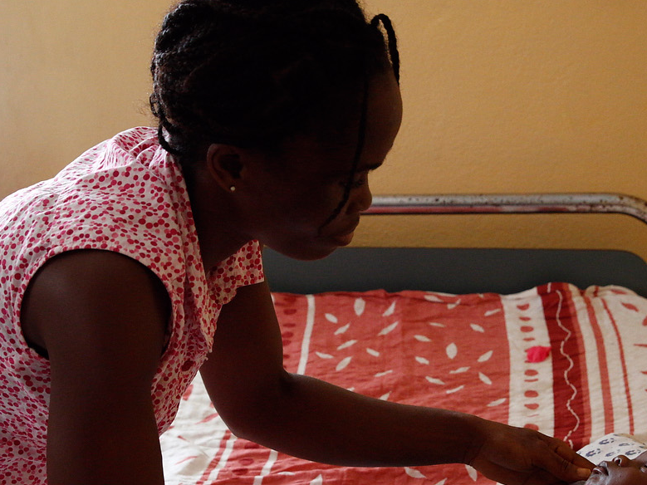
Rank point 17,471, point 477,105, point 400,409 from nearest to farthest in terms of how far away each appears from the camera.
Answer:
point 17,471
point 400,409
point 477,105

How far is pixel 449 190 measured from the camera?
2895 mm

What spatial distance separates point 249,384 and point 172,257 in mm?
437

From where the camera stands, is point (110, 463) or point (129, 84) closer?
point (110, 463)

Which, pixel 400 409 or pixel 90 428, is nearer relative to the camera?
pixel 90 428

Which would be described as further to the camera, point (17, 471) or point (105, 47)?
point (105, 47)

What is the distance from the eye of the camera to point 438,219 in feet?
9.59

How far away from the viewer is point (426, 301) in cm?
266

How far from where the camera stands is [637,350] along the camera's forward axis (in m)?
2.43

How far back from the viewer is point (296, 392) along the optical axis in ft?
5.20

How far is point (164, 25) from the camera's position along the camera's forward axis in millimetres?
1260

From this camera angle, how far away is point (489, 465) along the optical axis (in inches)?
63.5

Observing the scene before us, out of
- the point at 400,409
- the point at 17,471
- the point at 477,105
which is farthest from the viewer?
the point at 477,105

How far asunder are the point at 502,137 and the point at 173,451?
1148 millimetres

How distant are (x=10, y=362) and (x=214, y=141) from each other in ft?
0.96

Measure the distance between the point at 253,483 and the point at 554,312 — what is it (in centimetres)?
83

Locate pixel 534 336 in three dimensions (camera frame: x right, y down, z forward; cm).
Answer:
(43, 19, 250)

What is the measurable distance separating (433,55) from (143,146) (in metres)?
1.64

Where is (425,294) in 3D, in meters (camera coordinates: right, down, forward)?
(0.22, 0.11, 2.69)

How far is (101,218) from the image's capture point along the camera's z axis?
1.14 m

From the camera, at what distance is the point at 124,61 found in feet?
9.65

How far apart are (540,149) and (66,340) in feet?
6.36

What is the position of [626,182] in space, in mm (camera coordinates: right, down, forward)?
(692, -136, 2839)
